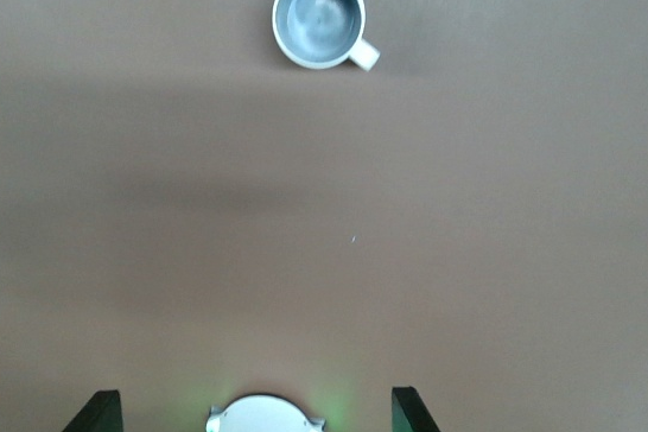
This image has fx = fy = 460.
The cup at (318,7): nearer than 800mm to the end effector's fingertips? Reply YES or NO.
YES.
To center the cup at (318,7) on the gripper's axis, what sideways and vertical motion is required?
45mm to the right / 252mm up.
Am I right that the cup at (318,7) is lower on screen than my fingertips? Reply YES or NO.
NO.
